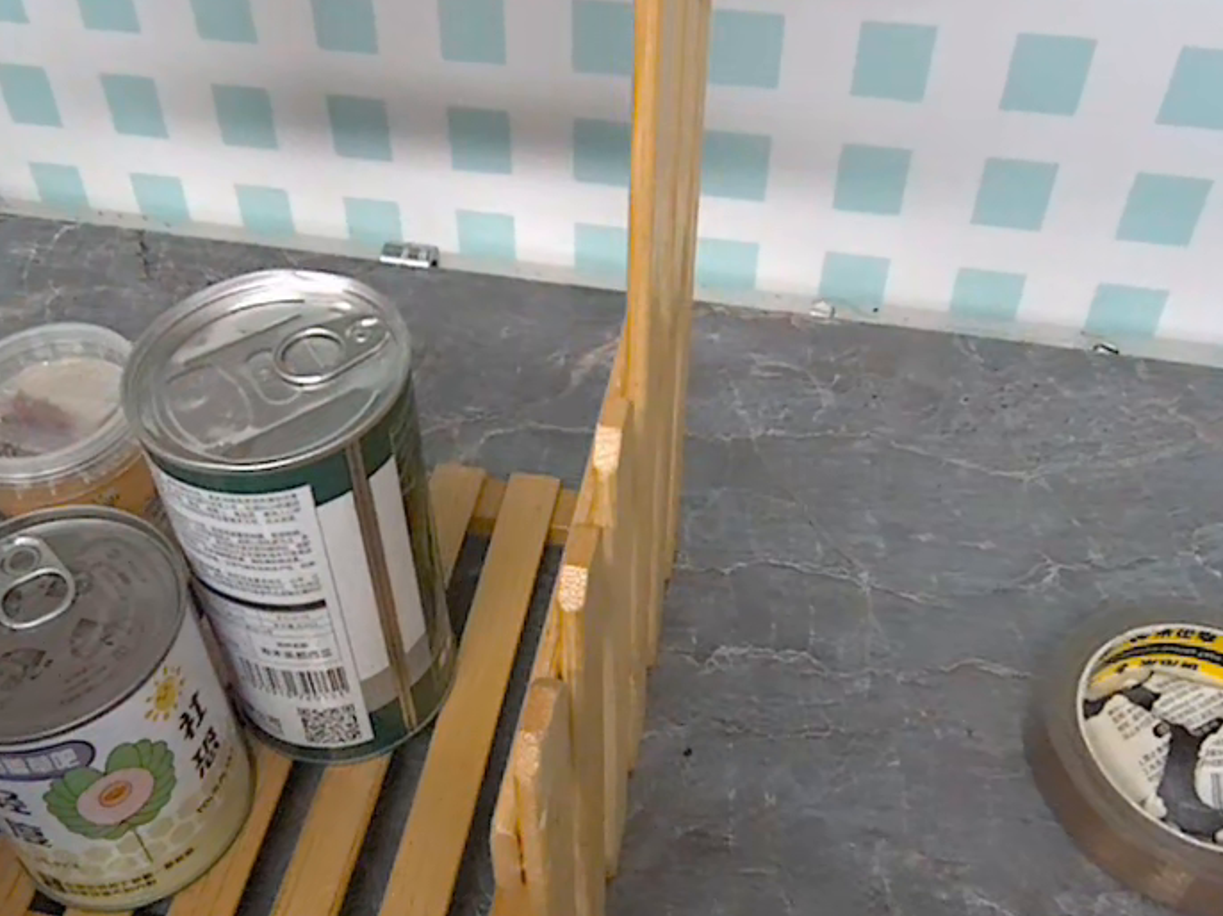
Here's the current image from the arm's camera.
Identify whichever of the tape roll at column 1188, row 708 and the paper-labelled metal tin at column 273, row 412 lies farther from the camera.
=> The tape roll.
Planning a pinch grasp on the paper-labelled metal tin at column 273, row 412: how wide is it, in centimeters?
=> 6.7 cm.
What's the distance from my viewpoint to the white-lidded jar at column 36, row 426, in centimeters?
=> 39.9 cm.
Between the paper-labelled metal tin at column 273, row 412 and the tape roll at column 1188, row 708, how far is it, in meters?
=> 0.305 m.
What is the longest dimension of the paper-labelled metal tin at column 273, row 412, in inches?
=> 5.5 in.
